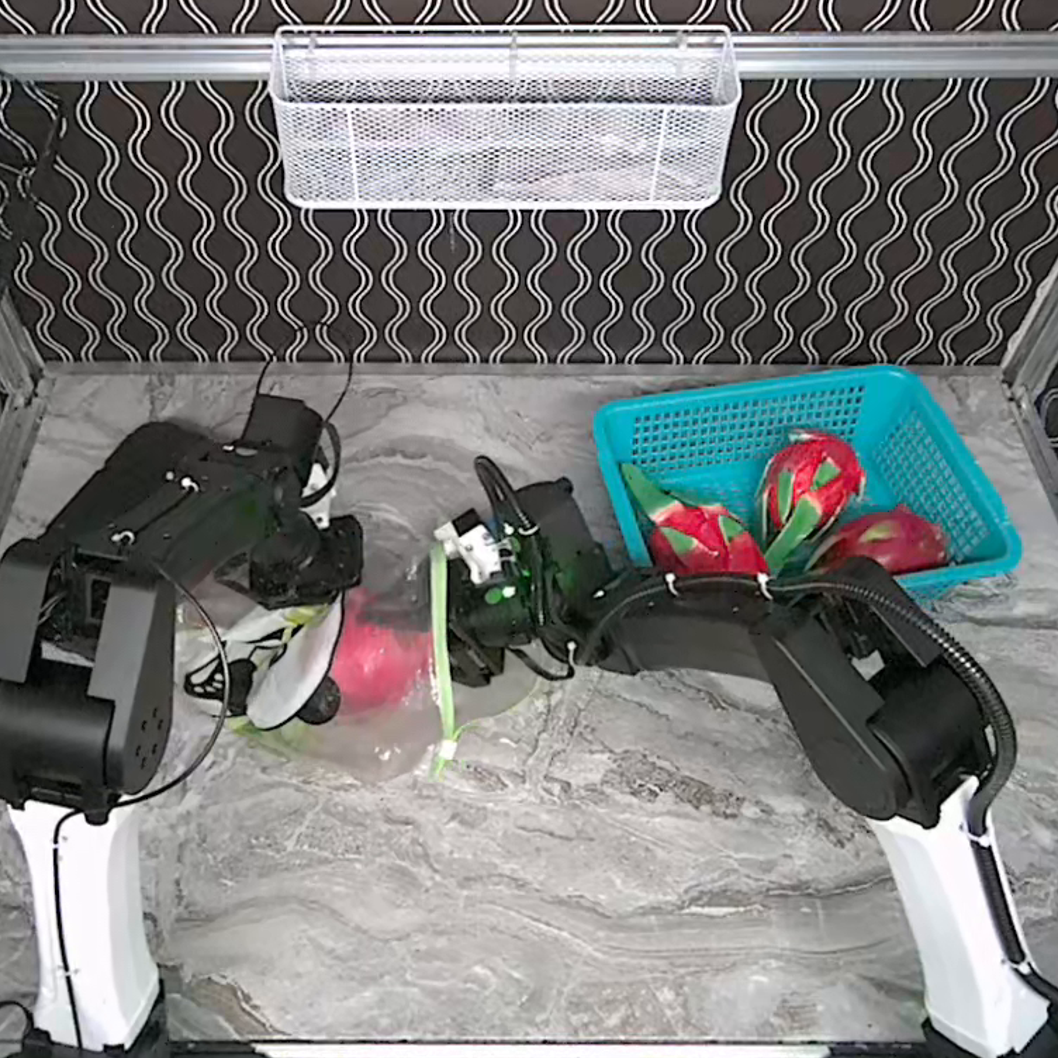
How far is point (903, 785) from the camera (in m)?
0.57
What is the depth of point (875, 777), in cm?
56.6
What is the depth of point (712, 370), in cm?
127.8
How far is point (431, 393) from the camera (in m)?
1.22
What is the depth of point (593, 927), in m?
0.84
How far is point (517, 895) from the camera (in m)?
0.86
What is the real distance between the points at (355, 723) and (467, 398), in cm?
41.8
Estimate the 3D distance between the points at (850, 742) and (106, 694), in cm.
39.7
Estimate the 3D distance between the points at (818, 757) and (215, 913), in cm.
51.4
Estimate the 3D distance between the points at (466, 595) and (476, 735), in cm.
13.6
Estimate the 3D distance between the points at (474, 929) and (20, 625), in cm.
47.4
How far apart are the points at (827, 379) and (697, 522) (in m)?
0.24
